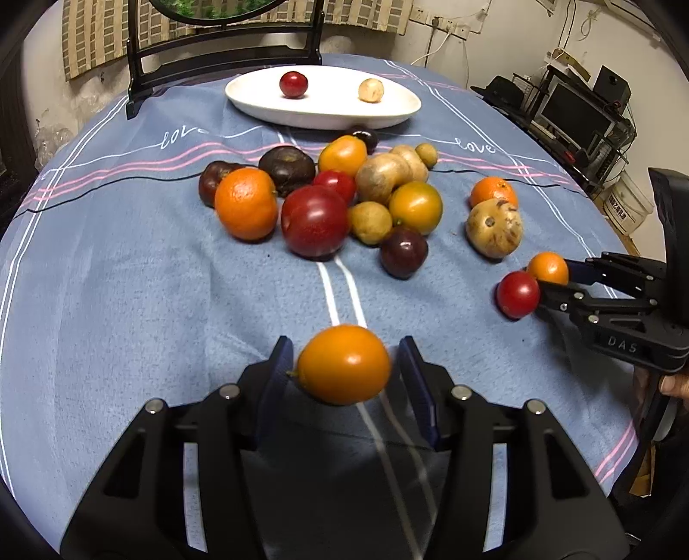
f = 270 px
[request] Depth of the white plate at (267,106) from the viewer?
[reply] 8.2 inches.
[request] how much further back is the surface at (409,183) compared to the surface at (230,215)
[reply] 1.3 inches.
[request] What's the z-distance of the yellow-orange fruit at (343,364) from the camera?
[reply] 3.9 inches.
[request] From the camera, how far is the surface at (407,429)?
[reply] 4.2 inches.
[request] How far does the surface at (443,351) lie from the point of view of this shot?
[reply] 5.3 inches.
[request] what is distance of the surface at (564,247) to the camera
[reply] 8.5 inches.
